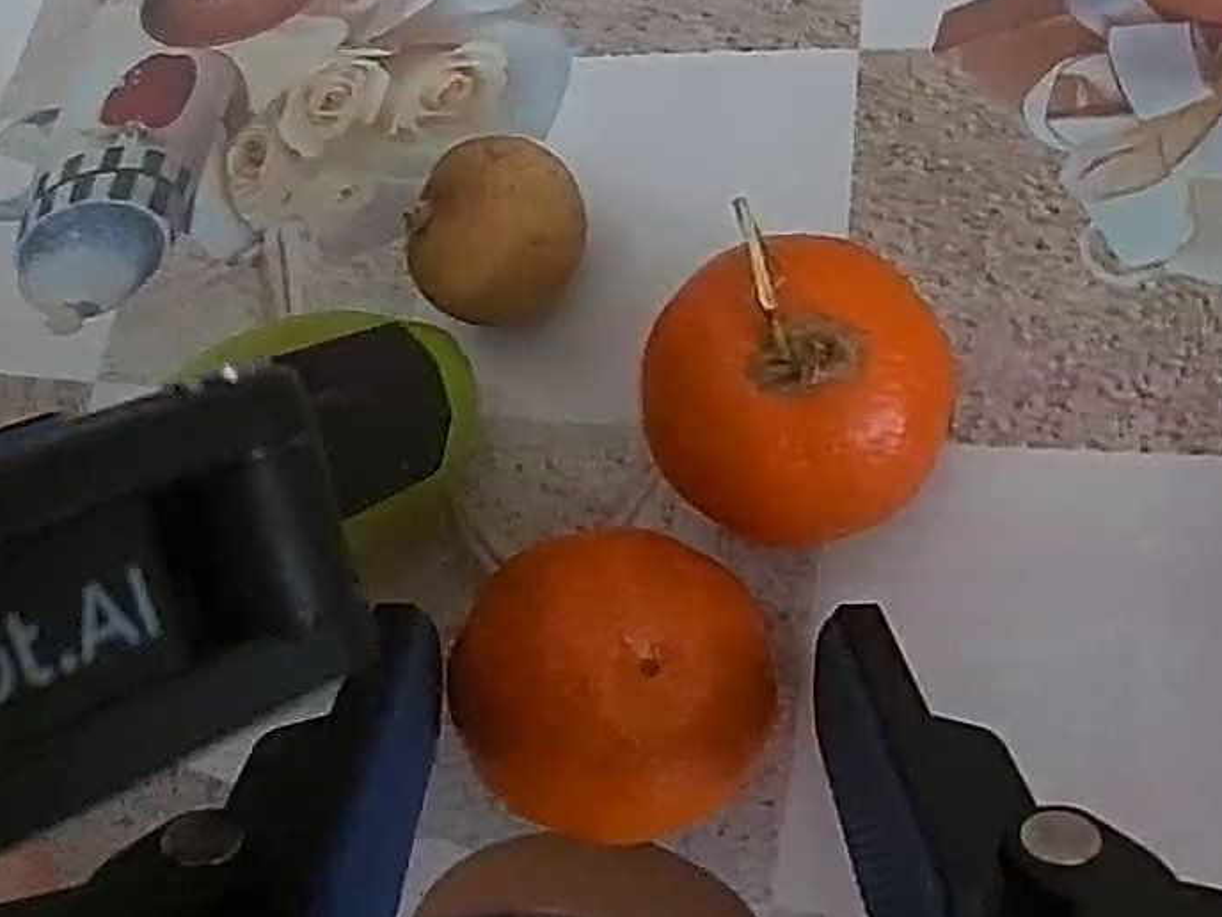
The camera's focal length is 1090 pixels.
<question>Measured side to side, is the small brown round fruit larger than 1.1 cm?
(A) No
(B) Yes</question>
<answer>(B)</answer>
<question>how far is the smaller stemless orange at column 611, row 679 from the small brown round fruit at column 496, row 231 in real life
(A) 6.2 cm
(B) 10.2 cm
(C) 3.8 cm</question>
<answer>(A)</answer>
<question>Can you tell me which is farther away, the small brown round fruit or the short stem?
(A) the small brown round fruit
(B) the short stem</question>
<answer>(A)</answer>
